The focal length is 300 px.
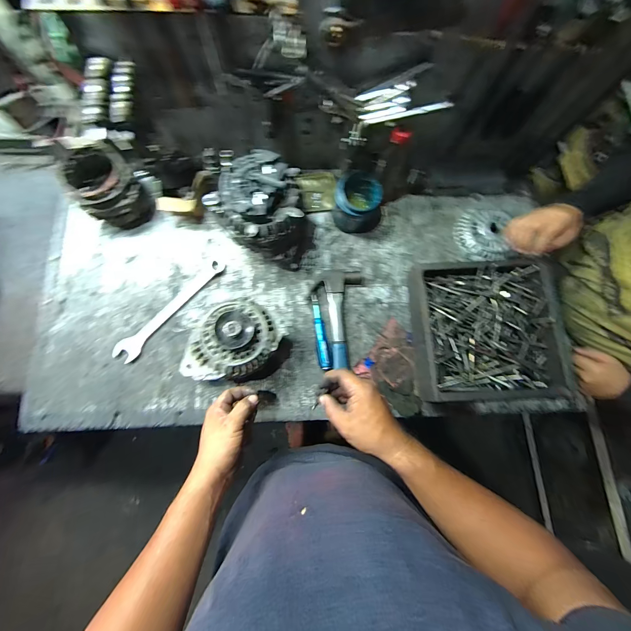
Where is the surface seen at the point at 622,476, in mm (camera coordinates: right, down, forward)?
(1036, 543, 1009)

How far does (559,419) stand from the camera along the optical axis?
122.3cm

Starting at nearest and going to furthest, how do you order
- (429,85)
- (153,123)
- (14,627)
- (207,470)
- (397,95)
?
(207,470) → (397,95) → (429,85) → (153,123) → (14,627)

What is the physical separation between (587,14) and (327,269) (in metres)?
0.53

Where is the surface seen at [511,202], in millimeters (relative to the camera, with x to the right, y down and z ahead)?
(480, -276, 732)

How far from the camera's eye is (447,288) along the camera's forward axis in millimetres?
583

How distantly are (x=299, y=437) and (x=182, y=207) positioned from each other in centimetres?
104.7

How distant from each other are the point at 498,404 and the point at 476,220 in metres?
0.41

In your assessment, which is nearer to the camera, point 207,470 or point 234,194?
point 207,470

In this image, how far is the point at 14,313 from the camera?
669 millimetres

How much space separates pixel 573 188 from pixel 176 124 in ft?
5.50

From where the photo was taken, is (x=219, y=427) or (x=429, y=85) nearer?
(x=219, y=427)

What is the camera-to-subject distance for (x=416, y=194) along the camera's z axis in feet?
2.44

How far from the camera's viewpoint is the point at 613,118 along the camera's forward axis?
117.6 cm

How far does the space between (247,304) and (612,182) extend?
1.62 metres

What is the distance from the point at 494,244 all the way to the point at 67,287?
0.94 metres

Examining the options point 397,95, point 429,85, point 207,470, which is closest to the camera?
point 207,470

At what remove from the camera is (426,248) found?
27.31 inches

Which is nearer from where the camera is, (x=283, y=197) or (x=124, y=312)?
(x=283, y=197)

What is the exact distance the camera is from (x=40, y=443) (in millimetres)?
1250

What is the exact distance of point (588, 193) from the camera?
4.407ft

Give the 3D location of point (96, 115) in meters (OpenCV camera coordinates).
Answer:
(-0.328, -0.299, 0.448)

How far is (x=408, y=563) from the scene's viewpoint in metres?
0.25
